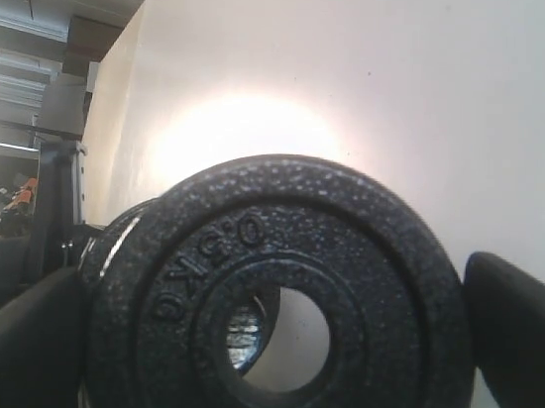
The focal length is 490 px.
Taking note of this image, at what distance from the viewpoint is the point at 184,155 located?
16.35 inches

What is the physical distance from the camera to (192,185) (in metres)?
0.096

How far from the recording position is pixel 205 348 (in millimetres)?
94

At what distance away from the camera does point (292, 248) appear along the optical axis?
0.097 metres

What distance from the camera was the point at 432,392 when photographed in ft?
0.312

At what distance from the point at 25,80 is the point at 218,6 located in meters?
3.685

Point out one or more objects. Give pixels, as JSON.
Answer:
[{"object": "plate", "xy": [284, 297]}]

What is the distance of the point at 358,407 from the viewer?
0.095 m

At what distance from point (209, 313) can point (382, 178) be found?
9.6cm

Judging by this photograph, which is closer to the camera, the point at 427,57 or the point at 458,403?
the point at 458,403

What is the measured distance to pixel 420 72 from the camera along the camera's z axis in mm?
165

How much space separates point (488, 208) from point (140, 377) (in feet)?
0.308

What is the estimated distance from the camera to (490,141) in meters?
0.133

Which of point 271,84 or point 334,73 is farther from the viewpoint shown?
point 271,84

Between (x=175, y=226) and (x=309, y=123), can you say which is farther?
(x=309, y=123)

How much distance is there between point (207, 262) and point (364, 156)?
10.4 centimetres

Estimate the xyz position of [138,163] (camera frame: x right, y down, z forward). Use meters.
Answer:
(-0.165, -0.049, 0.595)

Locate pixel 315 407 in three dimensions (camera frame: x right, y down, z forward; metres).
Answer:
(0.008, 0.038, 0.094)
